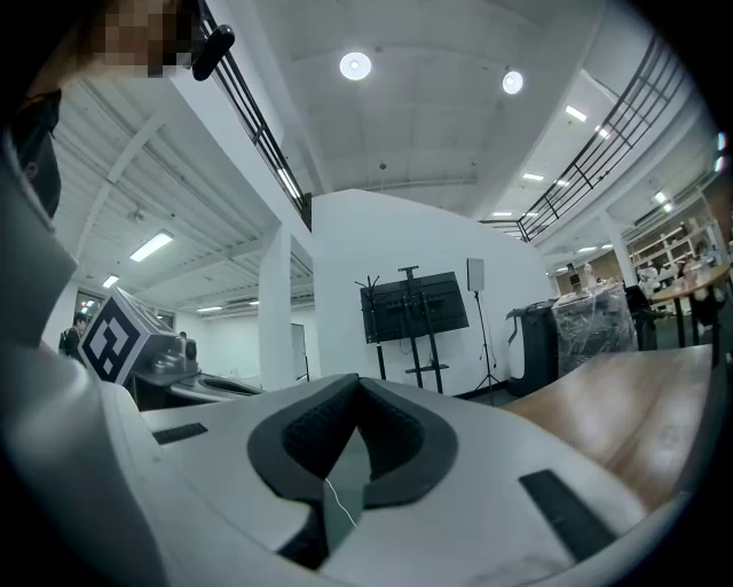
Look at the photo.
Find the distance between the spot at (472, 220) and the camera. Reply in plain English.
Measured from the camera, the spot at (472, 220) is 245.7 centimetres away.

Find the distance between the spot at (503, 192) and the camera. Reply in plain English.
Measured from the camera, the spot at (503, 192) is 445.4 centimetres away.

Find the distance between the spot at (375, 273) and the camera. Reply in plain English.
Measured from the camera, the spot at (375, 273) is 237.9 centimetres away.

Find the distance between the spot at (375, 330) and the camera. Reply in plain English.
Measured from the camera, the spot at (375, 330) is 176.9 centimetres away.

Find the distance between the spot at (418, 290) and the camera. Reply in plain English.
Measured from the camera, the spot at (418, 290) is 190.7 centimetres away.

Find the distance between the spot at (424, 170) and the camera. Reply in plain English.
Measured from the camera, the spot at (424, 170) is 481.6 centimetres away.

